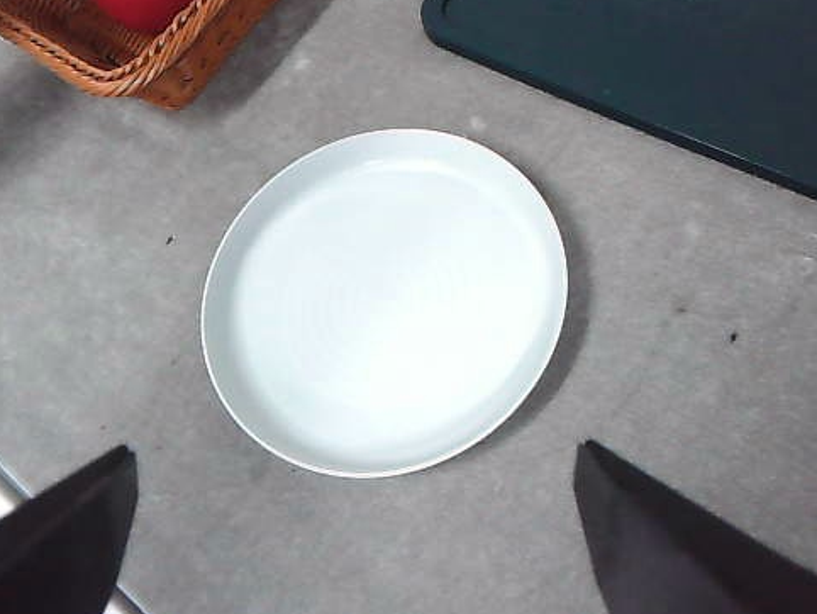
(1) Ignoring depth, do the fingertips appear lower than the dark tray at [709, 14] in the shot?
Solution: Yes.
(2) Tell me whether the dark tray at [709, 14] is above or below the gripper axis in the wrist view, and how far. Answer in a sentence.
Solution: Nudge it 2.3 inches up.
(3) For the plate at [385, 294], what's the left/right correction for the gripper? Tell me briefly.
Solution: Roughly 0.6 inches right for the plate.
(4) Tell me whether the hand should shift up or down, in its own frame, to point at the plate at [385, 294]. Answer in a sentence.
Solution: Shift down.
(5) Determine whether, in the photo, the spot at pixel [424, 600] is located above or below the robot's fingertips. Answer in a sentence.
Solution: The spot at pixel [424, 600] appears below the robot's fingertips in the photo.
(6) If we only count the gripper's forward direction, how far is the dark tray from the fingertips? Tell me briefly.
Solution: Roughly 12.5 inches ahead of the tips.
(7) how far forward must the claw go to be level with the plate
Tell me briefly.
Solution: The plate: 10.1 inches.
